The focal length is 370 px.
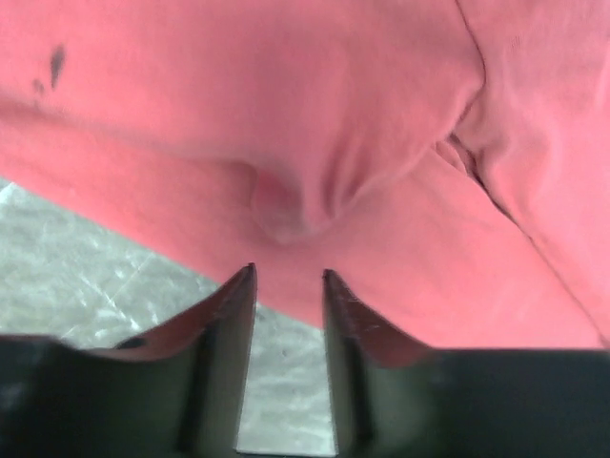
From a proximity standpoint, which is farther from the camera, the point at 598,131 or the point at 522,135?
the point at 598,131

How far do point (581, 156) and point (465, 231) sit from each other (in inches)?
2.76

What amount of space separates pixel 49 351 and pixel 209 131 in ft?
0.391

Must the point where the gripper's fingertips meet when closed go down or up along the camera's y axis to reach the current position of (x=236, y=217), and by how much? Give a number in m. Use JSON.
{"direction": "up", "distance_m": 0.025}

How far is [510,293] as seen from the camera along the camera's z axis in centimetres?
25.3

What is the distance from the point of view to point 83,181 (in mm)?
160

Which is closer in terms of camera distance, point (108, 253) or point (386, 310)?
point (108, 253)

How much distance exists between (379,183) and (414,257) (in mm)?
70

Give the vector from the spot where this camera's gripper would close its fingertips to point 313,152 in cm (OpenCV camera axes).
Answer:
(1.0, -5.1, 0.9)

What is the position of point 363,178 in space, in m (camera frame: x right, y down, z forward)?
(0.026, -0.023, 0.162)

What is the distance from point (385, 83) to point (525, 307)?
204mm

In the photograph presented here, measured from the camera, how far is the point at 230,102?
142 millimetres

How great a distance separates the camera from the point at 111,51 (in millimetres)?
124

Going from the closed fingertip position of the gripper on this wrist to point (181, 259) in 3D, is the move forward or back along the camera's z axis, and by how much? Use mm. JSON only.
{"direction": "forward", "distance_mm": 41}

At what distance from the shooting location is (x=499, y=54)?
14.1 centimetres

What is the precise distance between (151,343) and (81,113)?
95 mm

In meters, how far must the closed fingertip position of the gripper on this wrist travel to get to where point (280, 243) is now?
0.048

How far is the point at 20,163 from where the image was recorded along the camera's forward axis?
15.1 centimetres

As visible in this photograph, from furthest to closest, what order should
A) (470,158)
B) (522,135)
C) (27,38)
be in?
(470,158) > (522,135) > (27,38)

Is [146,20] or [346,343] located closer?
[346,343]

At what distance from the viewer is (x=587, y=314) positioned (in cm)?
28.5

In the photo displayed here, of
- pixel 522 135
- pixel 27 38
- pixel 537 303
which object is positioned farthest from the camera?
pixel 537 303

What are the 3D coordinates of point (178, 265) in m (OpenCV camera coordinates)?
(-0.065, 0.018, 0.193)

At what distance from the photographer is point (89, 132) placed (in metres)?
0.148

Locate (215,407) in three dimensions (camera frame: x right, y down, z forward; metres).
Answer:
(-0.024, 0.048, 0.101)

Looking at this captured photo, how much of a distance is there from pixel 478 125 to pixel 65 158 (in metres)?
0.176

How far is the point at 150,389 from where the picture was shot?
5.8cm
